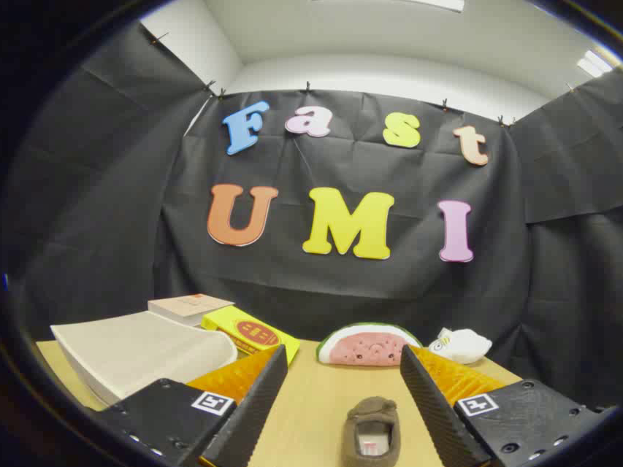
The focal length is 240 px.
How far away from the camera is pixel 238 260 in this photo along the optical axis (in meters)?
0.973

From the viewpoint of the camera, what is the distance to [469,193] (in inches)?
35.45

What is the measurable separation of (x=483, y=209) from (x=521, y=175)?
413 millimetres

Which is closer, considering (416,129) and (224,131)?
(416,129)

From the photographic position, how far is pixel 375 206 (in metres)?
0.954

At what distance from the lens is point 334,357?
0.551m

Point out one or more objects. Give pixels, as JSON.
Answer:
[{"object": "brown shoe", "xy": [371, 437]}, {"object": "worktop", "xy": [310, 422]}]

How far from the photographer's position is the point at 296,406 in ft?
1.140

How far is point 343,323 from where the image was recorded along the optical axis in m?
0.869

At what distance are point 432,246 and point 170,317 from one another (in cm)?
99.0

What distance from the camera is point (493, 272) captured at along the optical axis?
0.814 m

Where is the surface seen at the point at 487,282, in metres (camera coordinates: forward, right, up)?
(0.814, 0.776, -0.253)

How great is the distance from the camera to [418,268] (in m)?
0.875

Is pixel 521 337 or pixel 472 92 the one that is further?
pixel 472 92

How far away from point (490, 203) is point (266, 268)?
1.081 metres

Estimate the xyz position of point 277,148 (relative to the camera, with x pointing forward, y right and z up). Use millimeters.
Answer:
(1069, -181, 470)

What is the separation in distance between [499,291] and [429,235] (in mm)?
470
